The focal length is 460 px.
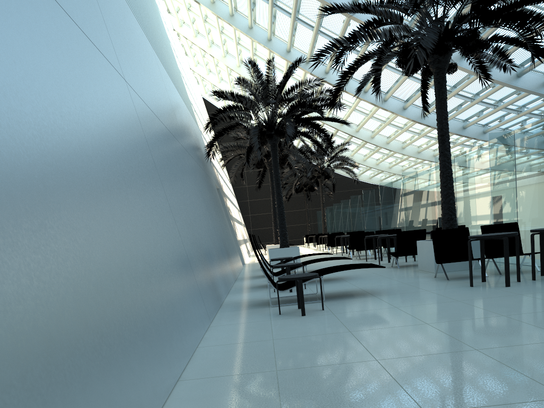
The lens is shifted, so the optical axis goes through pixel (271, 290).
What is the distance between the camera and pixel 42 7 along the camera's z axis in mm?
3441

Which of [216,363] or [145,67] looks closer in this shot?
[216,363]

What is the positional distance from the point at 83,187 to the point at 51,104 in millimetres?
545

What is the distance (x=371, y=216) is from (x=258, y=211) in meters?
20.2

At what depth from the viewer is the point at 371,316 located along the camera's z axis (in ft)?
18.3

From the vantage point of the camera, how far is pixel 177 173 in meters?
7.83

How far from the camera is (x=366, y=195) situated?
20.4 meters

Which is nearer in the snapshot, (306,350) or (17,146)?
(17,146)

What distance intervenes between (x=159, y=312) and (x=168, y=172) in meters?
3.57

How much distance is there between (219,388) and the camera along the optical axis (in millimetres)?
3454

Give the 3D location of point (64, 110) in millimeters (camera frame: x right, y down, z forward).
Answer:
(-1422, -1230, 3166)

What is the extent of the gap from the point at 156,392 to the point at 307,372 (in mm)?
1172

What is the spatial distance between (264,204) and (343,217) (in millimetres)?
14646

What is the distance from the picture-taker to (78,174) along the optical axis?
3.03 meters

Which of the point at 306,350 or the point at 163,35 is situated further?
the point at 163,35

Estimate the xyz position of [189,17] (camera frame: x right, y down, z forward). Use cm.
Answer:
(-422, -1393, 2368)

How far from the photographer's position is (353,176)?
93.1 feet

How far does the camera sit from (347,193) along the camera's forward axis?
39.7 metres

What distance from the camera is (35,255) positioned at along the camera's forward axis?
6.95ft

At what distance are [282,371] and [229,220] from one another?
627 inches

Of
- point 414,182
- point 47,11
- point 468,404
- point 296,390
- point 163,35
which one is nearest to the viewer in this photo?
point 468,404

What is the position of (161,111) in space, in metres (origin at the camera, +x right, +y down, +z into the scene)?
(-2.01, -3.26, 8.46)

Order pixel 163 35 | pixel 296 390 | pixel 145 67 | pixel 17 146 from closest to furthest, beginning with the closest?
pixel 17 146 → pixel 296 390 → pixel 145 67 → pixel 163 35
